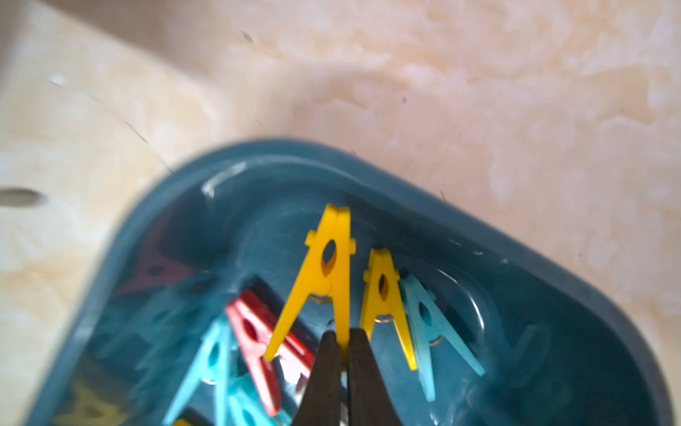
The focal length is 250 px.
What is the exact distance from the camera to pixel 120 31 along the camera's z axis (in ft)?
0.419

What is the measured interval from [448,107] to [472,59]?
0.027 metres

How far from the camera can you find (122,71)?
0.421ft

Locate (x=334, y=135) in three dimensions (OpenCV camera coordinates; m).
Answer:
(-0.003, -0.038, 0.132)

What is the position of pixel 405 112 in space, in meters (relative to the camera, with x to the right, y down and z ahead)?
(0.035, -0.050, 0.133)

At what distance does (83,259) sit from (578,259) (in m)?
0.266

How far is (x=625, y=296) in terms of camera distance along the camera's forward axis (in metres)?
0.137

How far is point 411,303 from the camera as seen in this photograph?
4.84 inches

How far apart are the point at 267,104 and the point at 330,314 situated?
108 millimetres

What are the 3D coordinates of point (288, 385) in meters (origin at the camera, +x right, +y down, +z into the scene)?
(-0.027, 0.083, 0.129)

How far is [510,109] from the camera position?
0.134 meters

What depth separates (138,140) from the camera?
13.0 cm

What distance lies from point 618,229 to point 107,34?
0.290 meters

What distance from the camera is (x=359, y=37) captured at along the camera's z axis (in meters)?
0.131

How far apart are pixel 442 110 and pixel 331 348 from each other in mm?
120

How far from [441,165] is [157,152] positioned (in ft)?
0.492

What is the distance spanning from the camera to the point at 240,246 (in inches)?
4.87

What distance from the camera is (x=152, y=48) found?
12.8 cm
